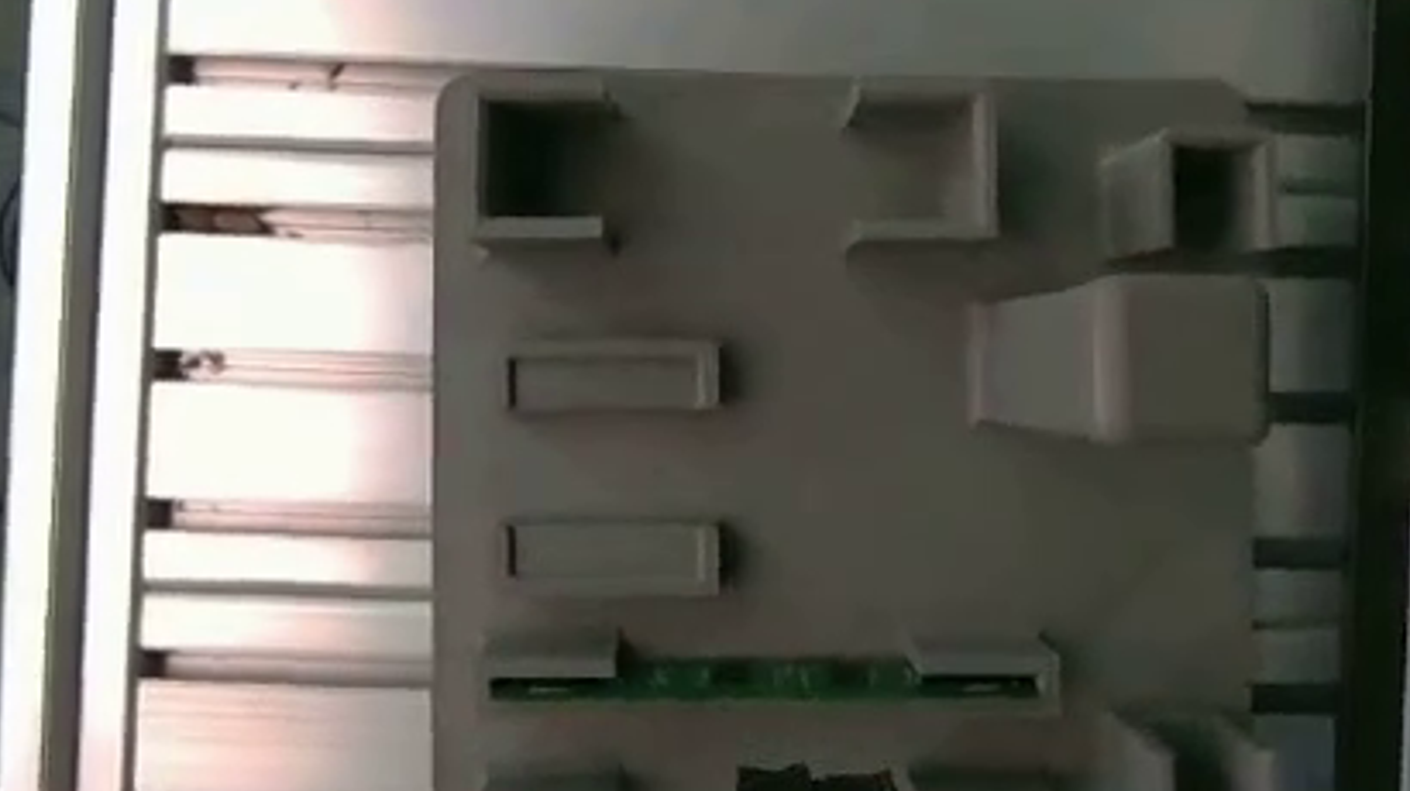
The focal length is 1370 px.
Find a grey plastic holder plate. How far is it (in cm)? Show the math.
Position in the image: (723, 290)
Opposite edges: (438, 469), (1250, 469)
Size in the image = 1250 - 438 = 812 px
Real size ≈ 21.5 cm
Depth = focal length * real size / size in the image = 1370 * 21.5 / 812 = 36.3 cm
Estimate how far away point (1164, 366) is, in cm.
22.4
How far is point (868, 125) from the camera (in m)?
0.353
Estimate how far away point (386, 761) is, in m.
0.362
